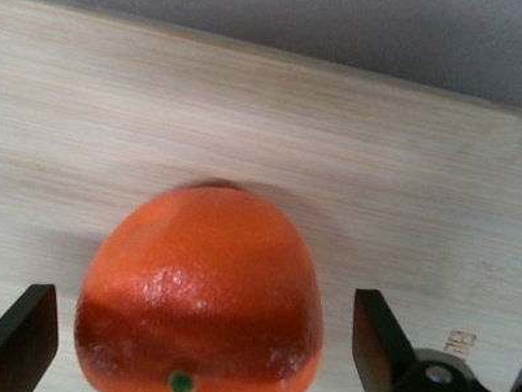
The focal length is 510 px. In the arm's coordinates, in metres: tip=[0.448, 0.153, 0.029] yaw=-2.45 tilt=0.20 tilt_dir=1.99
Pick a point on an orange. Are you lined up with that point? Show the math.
Orange: pixel (200, 316)
Spot straight below the gripper: (206, 316)
Gap right in the image ≈ 0.002 m
Gap up in the image ≈ 0.022 m
Image right, in the arm's axes = (cos(yaw), sin(yaw)) = (cos(-2.45), sin(-2.45)) = (-0.770, -0.638)
Image up, in the arm's axes = (-sin(yaw), cos(yaw)) = (0.638, -0.770)
Move = gap right × image right + gap up × image up = 0.002 × (-0.770, -0.638) + 0.022 × (0.638, -0.770) = (0.012, -0.018) m
Target = tip + move = (0.448, 0.153) + (0.012, -0.018) = (0.460, 0.135) m
Length of the move = √(0.012² + (-0.018)²) = 0.022 m
Lined up (within 0.02 m)? 0.022 ≥ 0.02, so no
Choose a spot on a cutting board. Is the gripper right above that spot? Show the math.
Cutting board: pixel (18, 121)
Spot straight below the gripper: (206, 316)
Gap right in the image ≈ -0.065 m
Gap up in the image ≈ 0.061 m
Image right, in the arm's axes = (cos(yaw), sin(yaw)) = (cos(-2.45), sin(-2.45)) = (-0.770, -0.638)
Image up, in the arm's axes = (-sin(yaw), cos(yaw)) = (0.638, -0.770)
Move = gap right × image right + gap up × image up = -0.065 × (-0.770, -0.638) + 0.061 × (0.638, -0.770) = (0.089, -0.005) m
Target = tip + move = (0.448, 0.153) + (0.089, -0.005) = (0.537, 0.148) m
Length of the move = √(0.089² + (-0.005)²) = 0.089 m
Lined up (within 0.02 m)? 0.089 ≥ 0.02, so no
